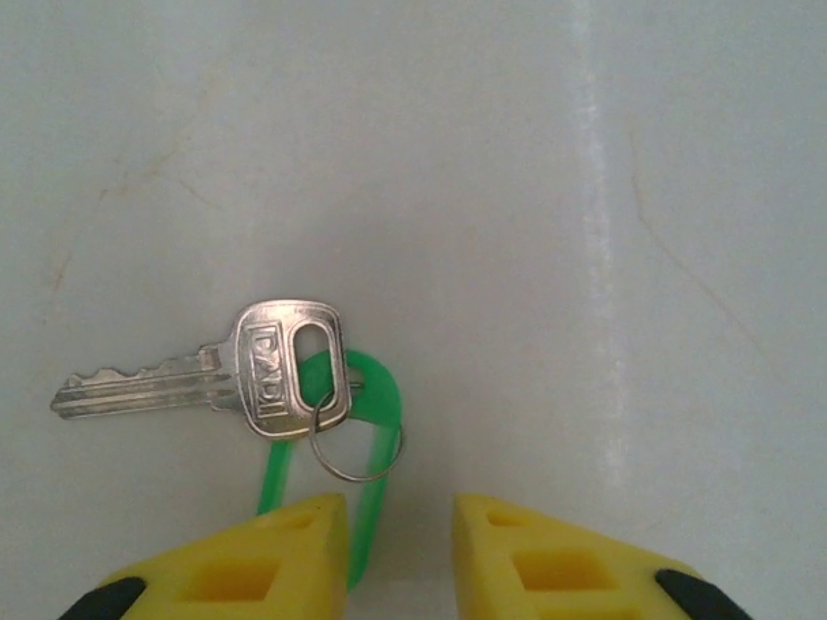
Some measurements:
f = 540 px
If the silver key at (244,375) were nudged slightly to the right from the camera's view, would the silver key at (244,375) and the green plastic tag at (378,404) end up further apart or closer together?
closer together
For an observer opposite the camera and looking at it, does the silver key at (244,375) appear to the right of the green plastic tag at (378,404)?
yes
